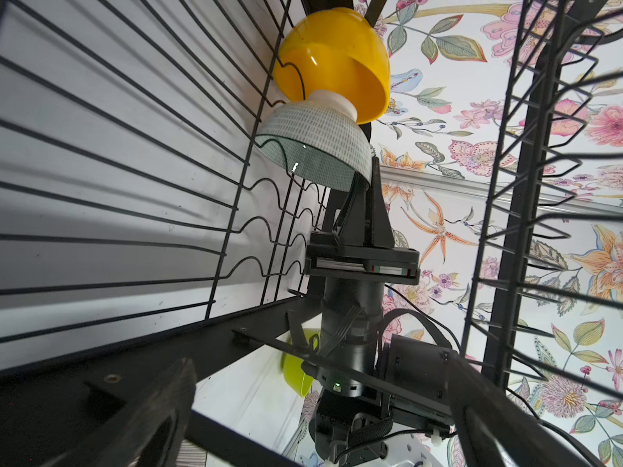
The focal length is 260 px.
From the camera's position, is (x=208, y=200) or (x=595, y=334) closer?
(x=208, y=200)

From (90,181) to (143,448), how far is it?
4.37 inches

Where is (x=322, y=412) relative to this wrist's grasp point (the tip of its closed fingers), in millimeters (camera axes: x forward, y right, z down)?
(154, 8, 108)

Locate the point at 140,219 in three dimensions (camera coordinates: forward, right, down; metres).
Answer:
(0.156, -0.098, -0.008)

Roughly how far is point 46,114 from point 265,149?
5.73 inches

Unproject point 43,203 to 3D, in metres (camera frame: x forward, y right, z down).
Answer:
(0.115, -0.113, -0.012)

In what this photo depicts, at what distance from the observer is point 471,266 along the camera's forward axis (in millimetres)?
739

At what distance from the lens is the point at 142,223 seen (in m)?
0.16

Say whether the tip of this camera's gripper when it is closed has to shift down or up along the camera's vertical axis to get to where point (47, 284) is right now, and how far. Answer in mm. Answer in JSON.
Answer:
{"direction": "up", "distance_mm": 27}

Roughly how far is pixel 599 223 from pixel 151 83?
1.00 metres

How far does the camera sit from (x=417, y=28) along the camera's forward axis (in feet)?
1.21

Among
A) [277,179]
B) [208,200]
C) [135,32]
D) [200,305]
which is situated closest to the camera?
[135,32]

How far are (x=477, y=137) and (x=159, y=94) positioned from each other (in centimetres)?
62.4

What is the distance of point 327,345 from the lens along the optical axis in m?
0.24

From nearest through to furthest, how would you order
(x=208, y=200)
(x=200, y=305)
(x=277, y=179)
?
(x=208, y=200) → (x=200, y=305) → (x=277, y=179)

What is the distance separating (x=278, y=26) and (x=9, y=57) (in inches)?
7.02

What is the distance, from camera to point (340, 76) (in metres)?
0.25

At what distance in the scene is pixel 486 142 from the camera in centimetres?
56.4

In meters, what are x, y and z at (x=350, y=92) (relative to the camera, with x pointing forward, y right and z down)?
(0.256, 0.039, -0.131)

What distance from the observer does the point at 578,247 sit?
672 mm

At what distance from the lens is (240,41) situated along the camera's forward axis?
0.595 ft

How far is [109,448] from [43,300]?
10.0cm

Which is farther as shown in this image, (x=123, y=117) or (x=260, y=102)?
(x=260, y=102)

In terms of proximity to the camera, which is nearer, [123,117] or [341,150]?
[123,117]

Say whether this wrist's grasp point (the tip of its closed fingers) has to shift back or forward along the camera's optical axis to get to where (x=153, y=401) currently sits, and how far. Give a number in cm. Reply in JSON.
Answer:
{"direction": "back", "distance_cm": 1.9}

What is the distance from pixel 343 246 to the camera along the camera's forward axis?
0.723 ft

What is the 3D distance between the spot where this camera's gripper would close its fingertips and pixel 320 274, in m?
0.13
